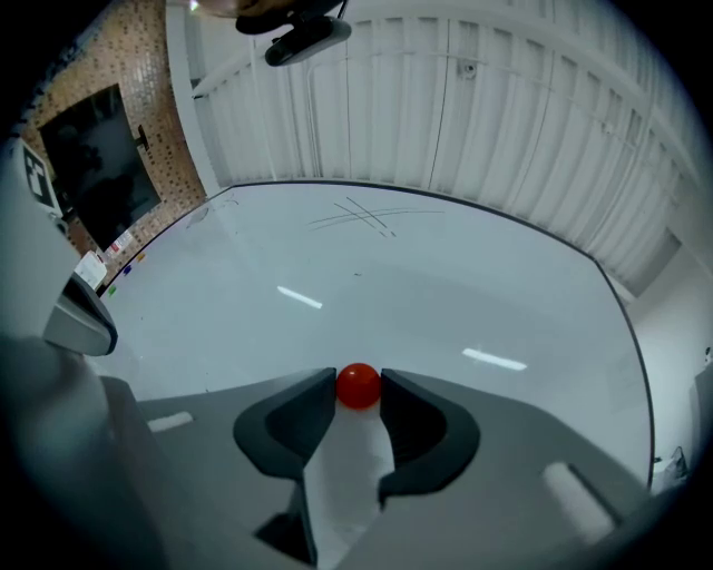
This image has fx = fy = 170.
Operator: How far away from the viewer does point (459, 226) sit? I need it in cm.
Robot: 24
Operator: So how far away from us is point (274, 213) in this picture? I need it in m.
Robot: 0.29
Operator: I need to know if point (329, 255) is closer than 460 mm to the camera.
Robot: Yep
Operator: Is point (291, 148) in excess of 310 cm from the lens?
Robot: Nope
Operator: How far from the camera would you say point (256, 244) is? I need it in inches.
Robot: 9
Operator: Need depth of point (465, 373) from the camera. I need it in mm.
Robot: 102
